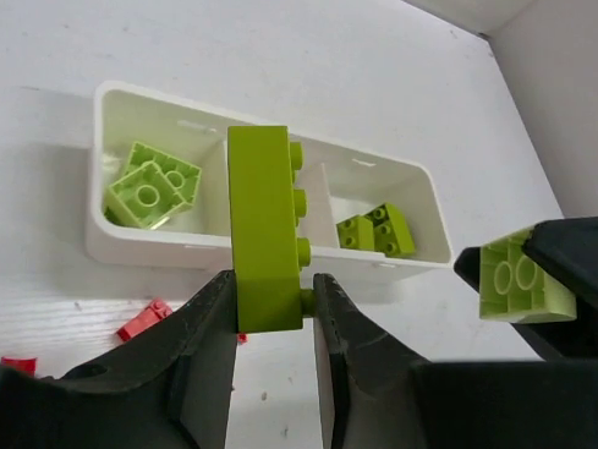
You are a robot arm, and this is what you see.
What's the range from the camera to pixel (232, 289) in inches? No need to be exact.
About 5 in

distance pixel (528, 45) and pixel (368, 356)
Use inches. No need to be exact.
About 34 in

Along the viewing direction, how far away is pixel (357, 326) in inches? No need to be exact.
About 4 in

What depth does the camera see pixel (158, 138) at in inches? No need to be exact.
About 12 in

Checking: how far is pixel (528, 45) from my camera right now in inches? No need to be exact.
About 32 in

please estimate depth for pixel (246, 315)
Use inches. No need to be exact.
About 6 in

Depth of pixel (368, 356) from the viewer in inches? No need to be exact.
About 3 in

